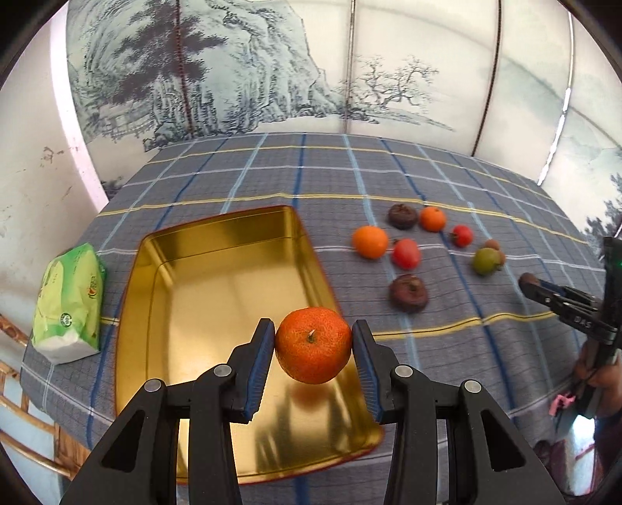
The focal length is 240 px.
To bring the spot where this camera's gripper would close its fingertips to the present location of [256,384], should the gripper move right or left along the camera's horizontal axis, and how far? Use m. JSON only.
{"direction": "left", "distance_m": 0.019}

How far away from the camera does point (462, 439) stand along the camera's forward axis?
0.046 meters

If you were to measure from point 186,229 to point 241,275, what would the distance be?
79mm

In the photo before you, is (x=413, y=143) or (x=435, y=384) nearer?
(x=435, y=384)

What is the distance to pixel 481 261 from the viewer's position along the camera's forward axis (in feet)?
0.792

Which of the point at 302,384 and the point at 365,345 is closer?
the point at 365,345

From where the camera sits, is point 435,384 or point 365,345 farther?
point 365,345

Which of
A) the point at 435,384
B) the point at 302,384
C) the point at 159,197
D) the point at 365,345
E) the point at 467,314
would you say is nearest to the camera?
the point at 435,384

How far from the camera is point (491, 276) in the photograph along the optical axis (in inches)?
9.94

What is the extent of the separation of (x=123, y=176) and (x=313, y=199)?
83.7cm

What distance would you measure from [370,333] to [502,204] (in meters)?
0.516

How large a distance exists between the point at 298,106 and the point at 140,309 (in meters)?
0.682

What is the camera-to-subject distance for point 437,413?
6.0 centimetres

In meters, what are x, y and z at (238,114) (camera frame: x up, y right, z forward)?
(0.455, -0.223, 0.604)

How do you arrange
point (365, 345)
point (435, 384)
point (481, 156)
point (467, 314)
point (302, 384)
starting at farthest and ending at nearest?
1. point (481, 156)
2. point (467, 314)
3. point (302, 384)
4. point (365, 345)
5. point (435, 384)

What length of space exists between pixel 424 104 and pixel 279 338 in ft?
2.660

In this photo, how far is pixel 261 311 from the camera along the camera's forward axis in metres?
0.219

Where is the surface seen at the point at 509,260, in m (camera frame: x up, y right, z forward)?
(0.005, 0.303, 0.274)

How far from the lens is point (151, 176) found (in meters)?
0.419

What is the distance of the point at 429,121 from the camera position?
2.024ft

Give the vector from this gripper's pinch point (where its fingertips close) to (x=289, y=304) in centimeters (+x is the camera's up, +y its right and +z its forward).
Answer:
(-0.5, -2.1, 9.4)

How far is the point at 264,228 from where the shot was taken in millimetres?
264

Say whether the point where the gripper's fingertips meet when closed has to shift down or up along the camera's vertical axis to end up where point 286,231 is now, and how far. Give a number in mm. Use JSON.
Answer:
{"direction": "up", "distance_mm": 72}

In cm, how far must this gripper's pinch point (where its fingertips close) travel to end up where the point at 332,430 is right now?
9.5

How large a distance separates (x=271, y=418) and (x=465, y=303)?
22.2 cm

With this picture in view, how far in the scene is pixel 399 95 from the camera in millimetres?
571

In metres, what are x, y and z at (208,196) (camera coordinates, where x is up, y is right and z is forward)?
(0.109, -0.167, 0.352)
